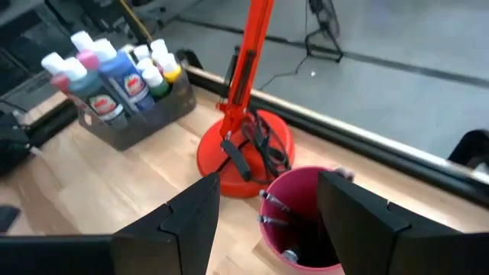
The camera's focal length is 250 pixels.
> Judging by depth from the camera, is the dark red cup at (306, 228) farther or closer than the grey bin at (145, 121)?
closer
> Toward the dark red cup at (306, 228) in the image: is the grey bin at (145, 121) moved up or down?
down
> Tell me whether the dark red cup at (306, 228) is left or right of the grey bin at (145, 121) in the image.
right
